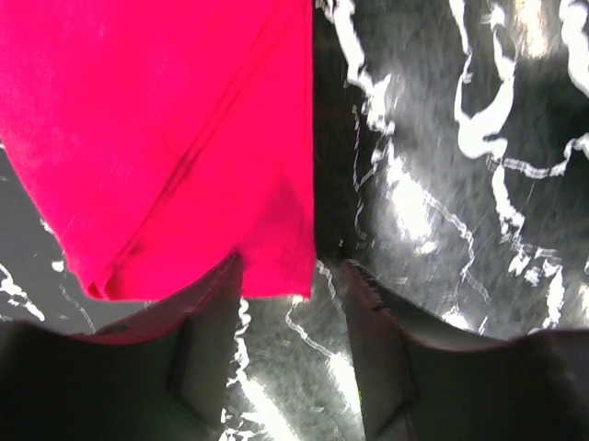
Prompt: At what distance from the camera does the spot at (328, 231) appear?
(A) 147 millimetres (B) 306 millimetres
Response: A

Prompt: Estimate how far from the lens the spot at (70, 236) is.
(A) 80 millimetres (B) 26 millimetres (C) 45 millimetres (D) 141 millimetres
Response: D

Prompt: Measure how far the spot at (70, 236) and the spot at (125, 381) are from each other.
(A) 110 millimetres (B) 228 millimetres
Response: A

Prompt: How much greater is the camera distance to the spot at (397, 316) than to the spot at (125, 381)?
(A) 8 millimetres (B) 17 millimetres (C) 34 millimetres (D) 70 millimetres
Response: C

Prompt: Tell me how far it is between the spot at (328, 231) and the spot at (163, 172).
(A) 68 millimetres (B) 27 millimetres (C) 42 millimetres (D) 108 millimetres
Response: A

